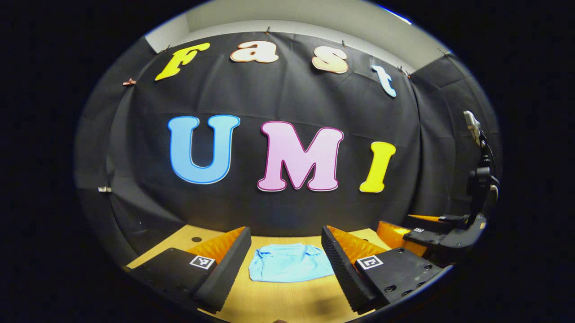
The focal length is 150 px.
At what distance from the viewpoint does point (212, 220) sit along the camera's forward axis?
0.57 m

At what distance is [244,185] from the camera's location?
1.780 feet

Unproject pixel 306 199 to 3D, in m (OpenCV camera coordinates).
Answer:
(0.068, 0.172, 0.604)

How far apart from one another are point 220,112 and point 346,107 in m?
0.55

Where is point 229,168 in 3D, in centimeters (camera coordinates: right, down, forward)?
(-23.2, 1.9, 51.9)

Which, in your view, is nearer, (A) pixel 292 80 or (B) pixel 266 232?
(A) pixel 292 80

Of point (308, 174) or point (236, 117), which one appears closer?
point (236, 117)

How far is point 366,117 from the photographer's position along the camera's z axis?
2.000 feet

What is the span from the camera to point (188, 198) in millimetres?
513

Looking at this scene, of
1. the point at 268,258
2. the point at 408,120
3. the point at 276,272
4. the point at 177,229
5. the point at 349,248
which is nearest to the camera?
the point at 349,248

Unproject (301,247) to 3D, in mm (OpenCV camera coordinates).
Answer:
(48, 426, 558)

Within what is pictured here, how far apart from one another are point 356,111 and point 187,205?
3.079ft

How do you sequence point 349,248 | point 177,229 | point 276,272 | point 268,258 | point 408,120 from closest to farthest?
point 349,248 → point 276,272 → point 268,258 → point 177,229 → point 408,120

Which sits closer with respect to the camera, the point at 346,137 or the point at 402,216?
the point at 346,137

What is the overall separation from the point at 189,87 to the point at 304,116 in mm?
558

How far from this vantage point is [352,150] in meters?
0.62

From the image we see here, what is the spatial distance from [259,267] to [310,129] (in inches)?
25.54

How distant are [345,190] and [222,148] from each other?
1.873 ft

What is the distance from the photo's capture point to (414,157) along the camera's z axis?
673 mm

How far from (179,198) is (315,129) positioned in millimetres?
698

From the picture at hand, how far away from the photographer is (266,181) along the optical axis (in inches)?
21.77

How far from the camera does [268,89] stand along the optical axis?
1.746 feet

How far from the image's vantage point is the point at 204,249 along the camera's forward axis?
0.08 metres
